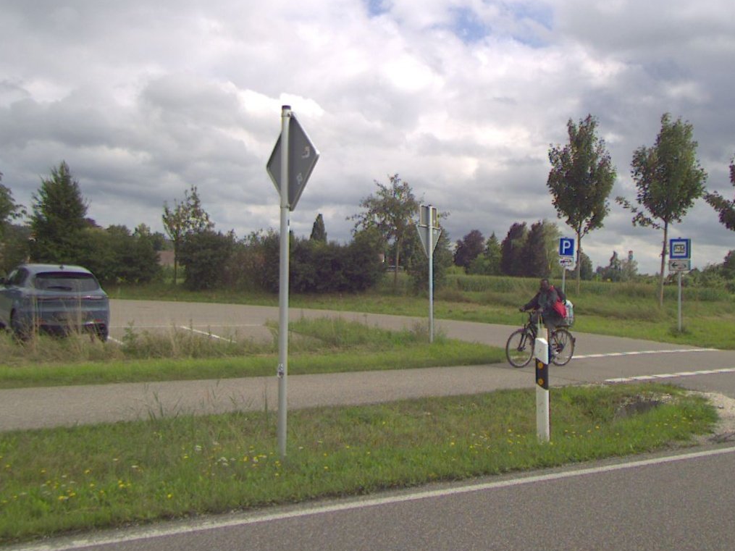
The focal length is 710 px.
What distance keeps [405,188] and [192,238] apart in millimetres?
10298

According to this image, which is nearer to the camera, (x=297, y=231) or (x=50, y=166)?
(x=297, y=231)

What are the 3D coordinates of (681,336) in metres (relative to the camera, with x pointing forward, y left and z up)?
(21.01, -9.07, -1.69)

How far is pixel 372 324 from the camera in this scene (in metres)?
18.7

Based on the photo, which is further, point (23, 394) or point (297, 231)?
point (297, 231)

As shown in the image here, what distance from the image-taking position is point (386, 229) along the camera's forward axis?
33384 mm

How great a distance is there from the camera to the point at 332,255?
33.0 meters

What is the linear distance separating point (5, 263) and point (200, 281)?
1114 centimetres

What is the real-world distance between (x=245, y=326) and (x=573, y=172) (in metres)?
17.4

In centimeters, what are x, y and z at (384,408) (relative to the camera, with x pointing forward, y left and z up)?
(907, -20, -162)

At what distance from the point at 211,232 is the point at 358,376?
24.1 metres

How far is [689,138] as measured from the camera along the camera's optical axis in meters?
25.5

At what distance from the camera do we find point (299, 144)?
19.3ft

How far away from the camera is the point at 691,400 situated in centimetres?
947

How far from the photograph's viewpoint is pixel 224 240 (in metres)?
34.4

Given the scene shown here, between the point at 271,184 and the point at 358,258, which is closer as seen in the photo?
the point at 271,184

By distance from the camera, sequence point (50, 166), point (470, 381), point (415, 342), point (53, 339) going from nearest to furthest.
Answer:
1. point (470, 381)
2. point (53, 339)
3. point (415, 342)
4. point (50, 166)

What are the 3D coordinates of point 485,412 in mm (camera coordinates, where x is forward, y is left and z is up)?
(9620, -1576, -1767)

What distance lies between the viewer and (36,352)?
12591mm

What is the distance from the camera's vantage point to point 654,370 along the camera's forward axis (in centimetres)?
1304

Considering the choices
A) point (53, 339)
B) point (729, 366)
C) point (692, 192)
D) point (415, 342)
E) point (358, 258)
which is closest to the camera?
point (53, 339)

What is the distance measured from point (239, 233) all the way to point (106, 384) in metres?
25.5

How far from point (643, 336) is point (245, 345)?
11839mm
